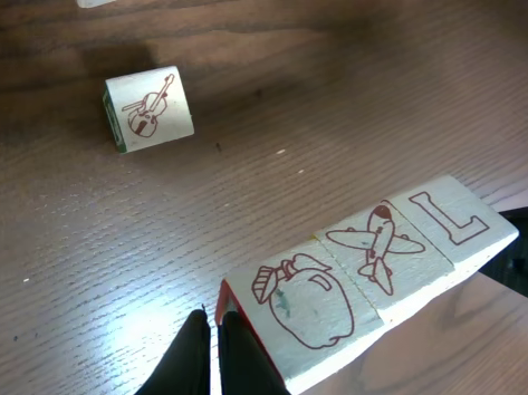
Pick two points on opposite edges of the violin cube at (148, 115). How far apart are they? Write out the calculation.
Actual size: about 2.9 cm
Edge pixels: (137, 73), (157, 144)
Size in the image = sqrt((157 - 137)^2 + (144 - 73)^2) = 74 px
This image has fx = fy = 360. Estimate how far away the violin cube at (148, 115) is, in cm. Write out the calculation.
Depth = focal length * actual size / size in the image = 360 * 2.9 / 74 = 14.1 cm
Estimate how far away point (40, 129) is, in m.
0.162
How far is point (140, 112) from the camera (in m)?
0.147
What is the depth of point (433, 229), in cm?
10.7
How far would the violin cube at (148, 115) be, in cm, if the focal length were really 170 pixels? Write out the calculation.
Depth = focal length * actual size / size in the image = 170 * 2.9 / 74 = 6.7 cm
